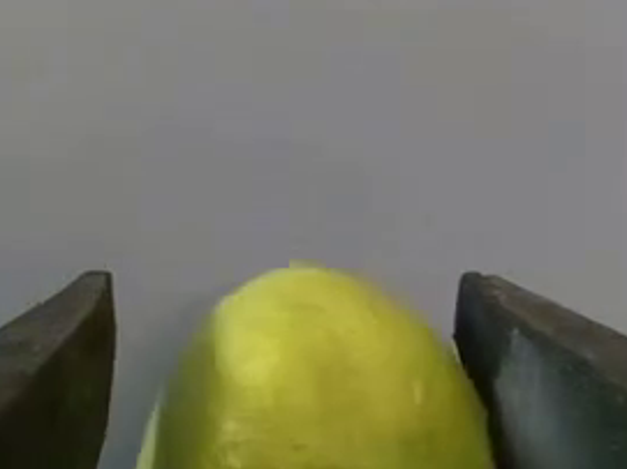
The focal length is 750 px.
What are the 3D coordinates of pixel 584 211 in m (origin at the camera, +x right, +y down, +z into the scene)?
(0.056, -0.005, 0.165)

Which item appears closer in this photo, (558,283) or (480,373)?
(480,373)

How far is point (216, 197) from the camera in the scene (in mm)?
137

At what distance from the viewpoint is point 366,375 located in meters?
0.092

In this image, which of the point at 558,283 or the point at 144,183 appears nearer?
the point at 144,183

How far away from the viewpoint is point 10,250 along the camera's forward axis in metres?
0.120

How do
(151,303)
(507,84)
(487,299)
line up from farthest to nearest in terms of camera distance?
(507,84) > (151,303) > (487,299)

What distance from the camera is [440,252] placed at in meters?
0.149

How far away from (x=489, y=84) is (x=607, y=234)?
0.040 metres

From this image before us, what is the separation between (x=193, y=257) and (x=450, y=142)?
6.1cm

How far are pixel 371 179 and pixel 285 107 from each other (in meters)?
0.022

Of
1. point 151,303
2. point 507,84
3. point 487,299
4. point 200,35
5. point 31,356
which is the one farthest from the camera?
point 507,84

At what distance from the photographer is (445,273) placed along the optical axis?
0.148 m

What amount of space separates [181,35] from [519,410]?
9.5 centimetres

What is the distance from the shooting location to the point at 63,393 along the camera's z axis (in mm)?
80

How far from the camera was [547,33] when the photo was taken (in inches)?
7.11

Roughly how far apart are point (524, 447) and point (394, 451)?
0.61 inches

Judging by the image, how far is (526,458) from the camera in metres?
0.092

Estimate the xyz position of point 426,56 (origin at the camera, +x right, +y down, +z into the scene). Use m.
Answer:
(0.024, -0.039, 0.165)

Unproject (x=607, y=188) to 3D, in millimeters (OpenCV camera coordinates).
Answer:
(63, -10, 169)

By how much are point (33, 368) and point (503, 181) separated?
0.369 feet

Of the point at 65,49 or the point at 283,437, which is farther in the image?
the point at 65,49

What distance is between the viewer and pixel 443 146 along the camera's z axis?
15.8 cm
